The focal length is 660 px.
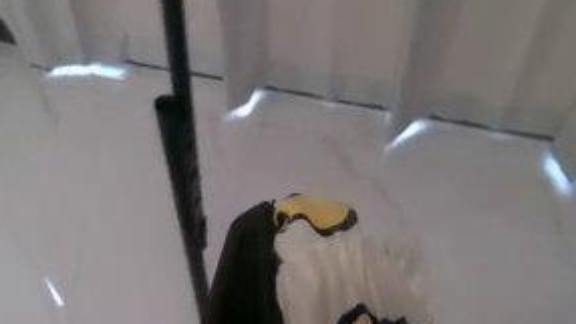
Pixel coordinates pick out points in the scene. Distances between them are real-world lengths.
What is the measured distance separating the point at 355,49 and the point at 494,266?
576 millimetres

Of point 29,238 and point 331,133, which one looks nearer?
point 29,238

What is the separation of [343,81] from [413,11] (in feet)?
1.056

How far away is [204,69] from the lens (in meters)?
1.705

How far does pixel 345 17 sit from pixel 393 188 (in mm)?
397

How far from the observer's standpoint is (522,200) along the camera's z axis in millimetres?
1531

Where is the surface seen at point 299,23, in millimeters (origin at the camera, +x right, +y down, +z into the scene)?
(21, -310, 1542)

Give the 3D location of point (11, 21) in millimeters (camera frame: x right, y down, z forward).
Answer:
(-695, -353, 1630)

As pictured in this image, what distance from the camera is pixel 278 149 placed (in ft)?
5.245

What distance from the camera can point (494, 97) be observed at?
1579mm

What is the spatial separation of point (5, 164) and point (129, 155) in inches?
11.96

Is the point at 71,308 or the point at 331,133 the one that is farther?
the point at 331,133

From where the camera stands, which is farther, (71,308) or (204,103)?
(204,103)

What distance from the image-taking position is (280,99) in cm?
170.0

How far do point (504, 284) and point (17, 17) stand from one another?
129.8cm

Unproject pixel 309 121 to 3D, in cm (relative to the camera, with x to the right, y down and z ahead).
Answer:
(4.9, -9.5, 165.6)

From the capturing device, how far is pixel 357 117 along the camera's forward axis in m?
1.668

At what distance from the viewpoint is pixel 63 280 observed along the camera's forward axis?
1.344m

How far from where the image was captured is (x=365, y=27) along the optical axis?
4.956ft

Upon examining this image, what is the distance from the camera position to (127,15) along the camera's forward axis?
164.0 cm

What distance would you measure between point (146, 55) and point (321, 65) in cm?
46.6
